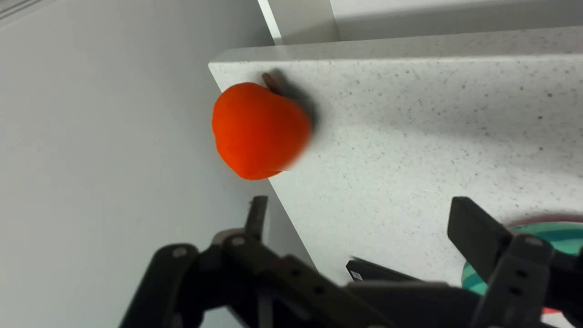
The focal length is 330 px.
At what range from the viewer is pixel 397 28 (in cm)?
35.4

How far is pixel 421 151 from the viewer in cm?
23.2

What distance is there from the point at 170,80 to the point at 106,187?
13.6 cm

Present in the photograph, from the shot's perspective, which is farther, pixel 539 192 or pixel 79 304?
pixel 79 304

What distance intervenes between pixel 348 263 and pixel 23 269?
350 millimetres

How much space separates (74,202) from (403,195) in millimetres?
313

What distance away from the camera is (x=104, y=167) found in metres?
0.35

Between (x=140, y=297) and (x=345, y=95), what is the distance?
0.19 meters

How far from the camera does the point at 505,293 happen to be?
8.3cm

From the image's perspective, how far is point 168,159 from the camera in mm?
398

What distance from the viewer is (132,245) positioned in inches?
15.21

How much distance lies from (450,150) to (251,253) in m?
0.16

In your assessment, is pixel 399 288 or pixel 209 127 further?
pixel 209 127

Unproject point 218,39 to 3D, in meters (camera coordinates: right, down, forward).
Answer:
(-0.093, -0.156, 0.418)

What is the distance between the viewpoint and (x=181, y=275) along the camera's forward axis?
0.10 m

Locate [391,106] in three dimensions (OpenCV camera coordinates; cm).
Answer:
(6.5, -3.8, 22.1)

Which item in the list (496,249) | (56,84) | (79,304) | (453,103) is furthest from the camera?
(79,304)

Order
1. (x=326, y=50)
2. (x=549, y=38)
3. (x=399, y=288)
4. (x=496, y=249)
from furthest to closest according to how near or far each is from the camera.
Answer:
1. (x=326, y=50)
2. (x=549, y=38)
3. (x=496, y=249)
4. (x=399, y=288)

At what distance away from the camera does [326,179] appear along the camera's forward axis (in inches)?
13.21

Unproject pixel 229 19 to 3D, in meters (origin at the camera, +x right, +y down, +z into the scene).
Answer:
(-0.081, -0.185, 0.425)

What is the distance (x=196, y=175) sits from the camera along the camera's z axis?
1.416 ft

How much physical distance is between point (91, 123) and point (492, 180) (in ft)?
1.15
